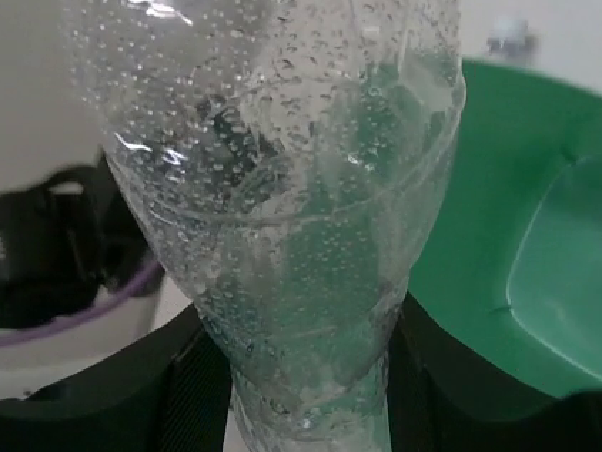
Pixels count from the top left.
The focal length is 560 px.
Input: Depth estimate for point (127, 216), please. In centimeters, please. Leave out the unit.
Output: 36.2
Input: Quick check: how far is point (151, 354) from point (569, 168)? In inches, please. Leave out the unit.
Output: 17.1
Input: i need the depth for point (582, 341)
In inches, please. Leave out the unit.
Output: 17.3
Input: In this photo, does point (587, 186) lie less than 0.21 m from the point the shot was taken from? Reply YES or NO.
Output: NO
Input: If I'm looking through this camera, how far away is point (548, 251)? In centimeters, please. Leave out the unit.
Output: 46.2
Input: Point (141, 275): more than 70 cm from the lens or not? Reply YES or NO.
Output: NO
